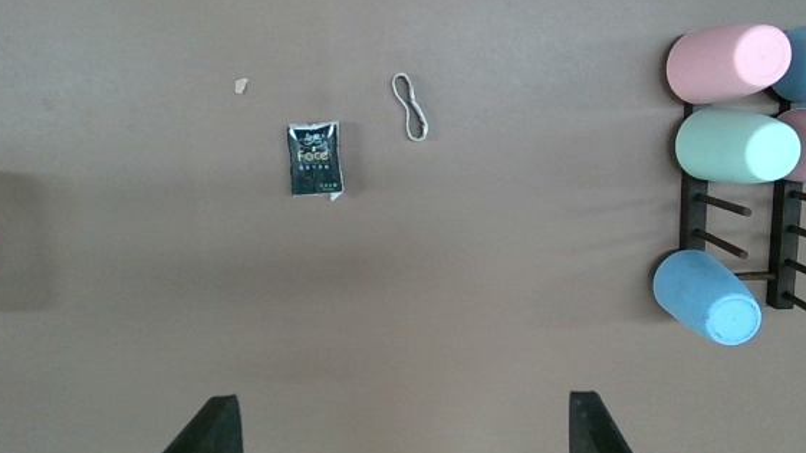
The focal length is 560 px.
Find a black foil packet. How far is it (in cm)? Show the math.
Position in the image: (315, 161)
Endpoints: (312, 123), (318, 194)
Apparent span = sqrt((318 - 312)**2 + (194 - 123)**2) = 71 px
Physical span ~ 7.4 cm
Depth = focal length * physical span / apparent span = 560 * 7.4 / 71 = 58.4 cm
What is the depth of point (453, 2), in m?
0.579
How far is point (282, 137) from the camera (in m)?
0.603
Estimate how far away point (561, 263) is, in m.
0.633
